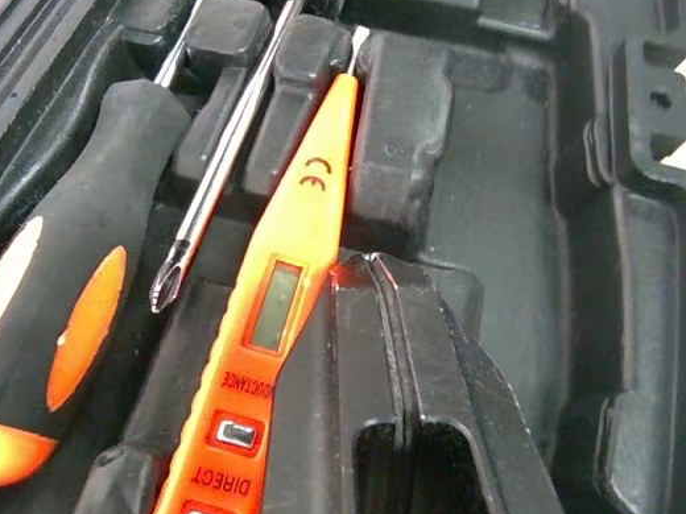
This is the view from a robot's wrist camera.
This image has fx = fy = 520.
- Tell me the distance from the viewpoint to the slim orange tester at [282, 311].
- Close to 91 mm.
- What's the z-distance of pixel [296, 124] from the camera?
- Its depth is about 114 mm.
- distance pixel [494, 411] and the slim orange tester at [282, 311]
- Around 41 mm, point to point.
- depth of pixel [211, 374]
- I'd say 85 mm.
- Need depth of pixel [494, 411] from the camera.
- 62 mm.
